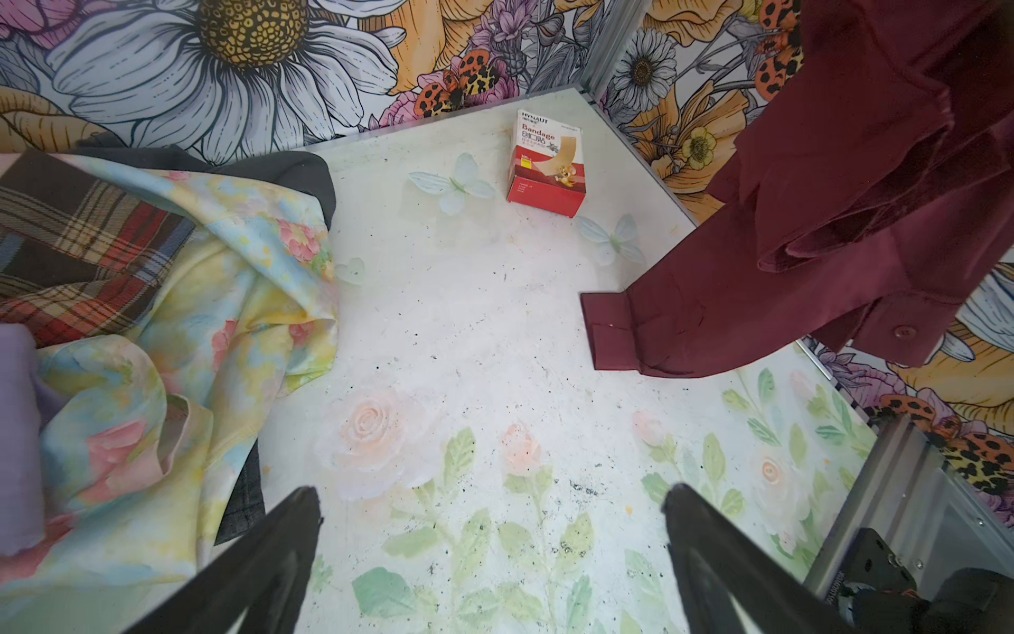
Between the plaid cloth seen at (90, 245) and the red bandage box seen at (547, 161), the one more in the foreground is the plaid cloth.
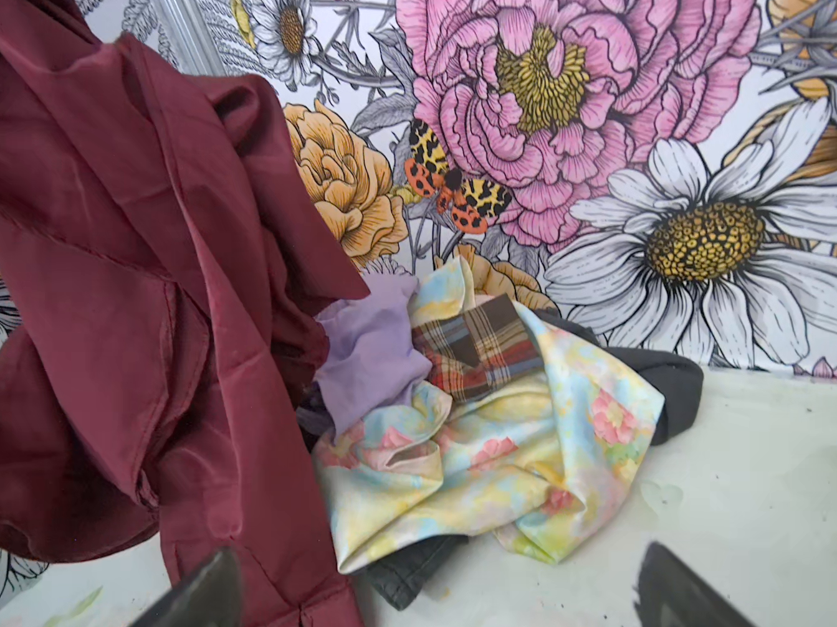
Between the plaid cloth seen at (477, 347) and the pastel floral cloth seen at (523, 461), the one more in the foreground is the pastel floral cloth.
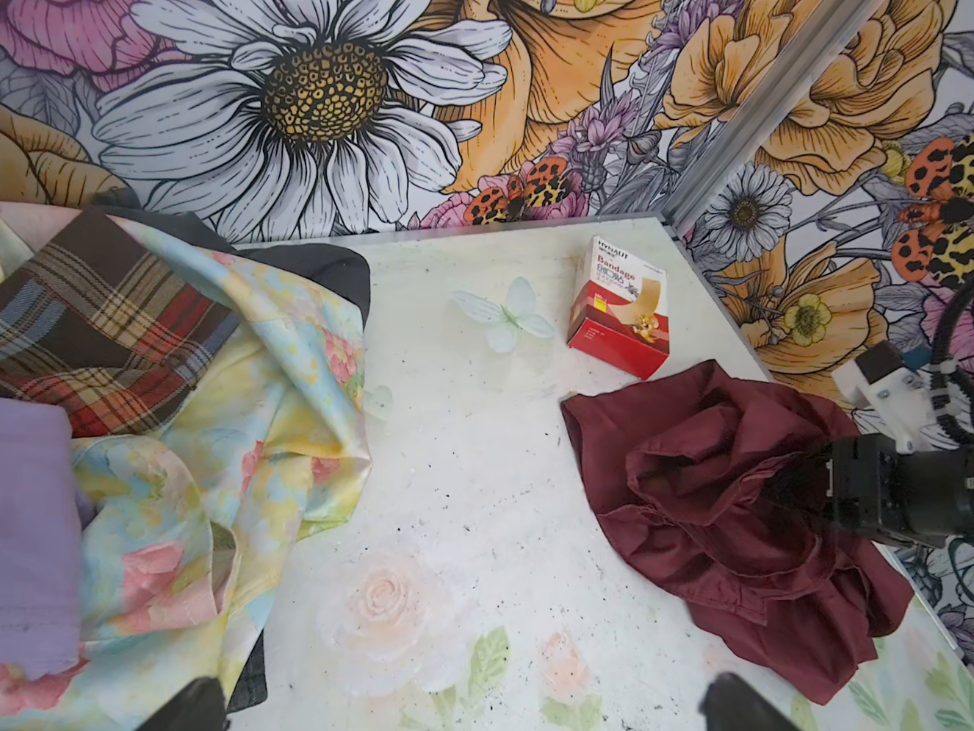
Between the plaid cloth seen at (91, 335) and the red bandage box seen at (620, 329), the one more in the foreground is the plaid cloth.
